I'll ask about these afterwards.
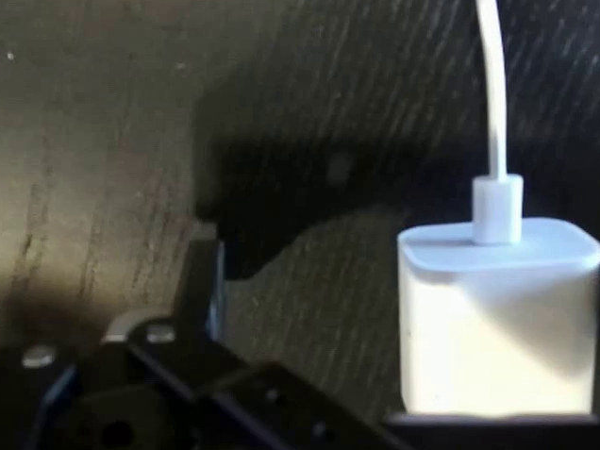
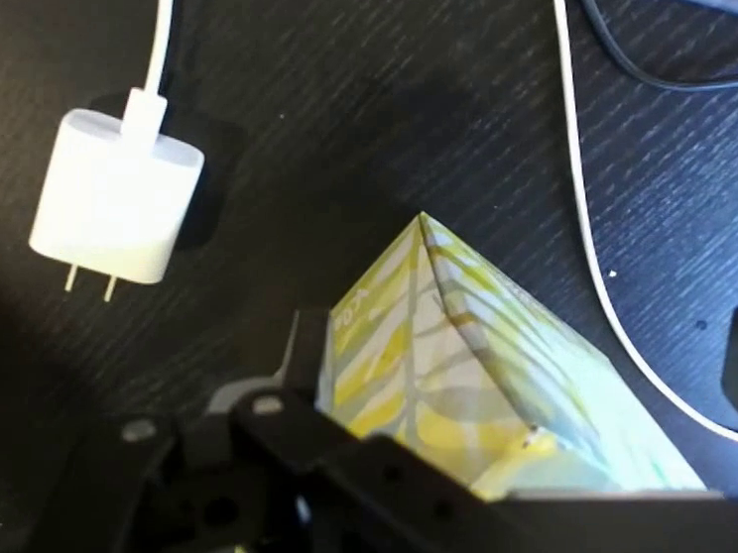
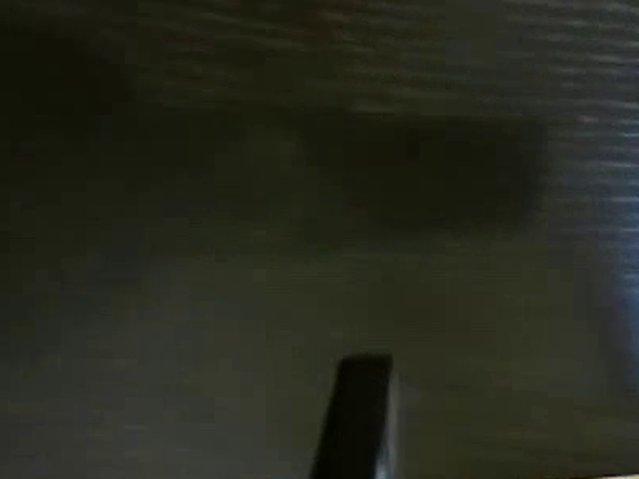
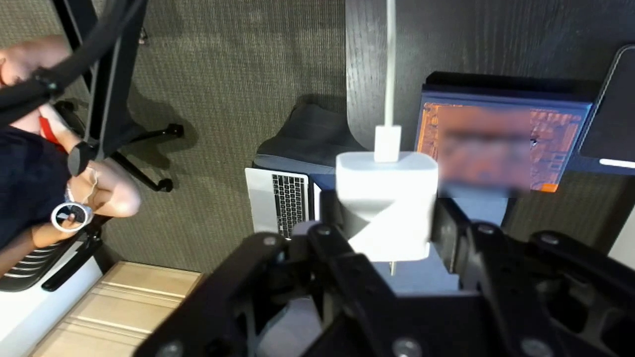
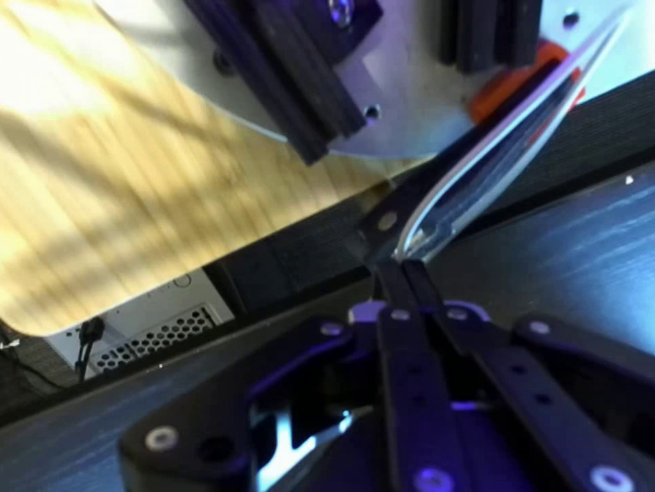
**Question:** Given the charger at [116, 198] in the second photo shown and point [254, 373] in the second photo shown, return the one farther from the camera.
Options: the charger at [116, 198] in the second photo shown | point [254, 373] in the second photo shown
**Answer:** point [254, 373] in the second photo shown

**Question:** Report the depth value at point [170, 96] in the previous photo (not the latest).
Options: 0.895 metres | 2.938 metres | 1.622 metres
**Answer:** 1.622 metres

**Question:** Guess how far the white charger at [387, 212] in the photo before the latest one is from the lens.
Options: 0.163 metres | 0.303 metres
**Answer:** 0.163 metres

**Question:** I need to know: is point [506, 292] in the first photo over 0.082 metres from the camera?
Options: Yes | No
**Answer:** Yes

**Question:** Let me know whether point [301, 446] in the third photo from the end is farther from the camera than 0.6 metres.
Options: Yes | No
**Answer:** No

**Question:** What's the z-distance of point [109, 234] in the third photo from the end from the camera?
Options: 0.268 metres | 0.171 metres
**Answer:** 0.268 metres

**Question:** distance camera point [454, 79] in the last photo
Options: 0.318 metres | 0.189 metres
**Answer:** 0.189 metres

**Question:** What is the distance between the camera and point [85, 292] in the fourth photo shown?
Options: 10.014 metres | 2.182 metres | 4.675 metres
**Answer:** 2.182 metres

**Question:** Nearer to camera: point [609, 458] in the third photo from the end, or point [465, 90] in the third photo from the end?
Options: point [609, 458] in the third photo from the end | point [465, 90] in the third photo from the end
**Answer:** point [465, 90] in the third photo from the end

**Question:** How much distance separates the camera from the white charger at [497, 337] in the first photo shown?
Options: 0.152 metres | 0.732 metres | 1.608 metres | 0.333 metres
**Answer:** 0.152 metres

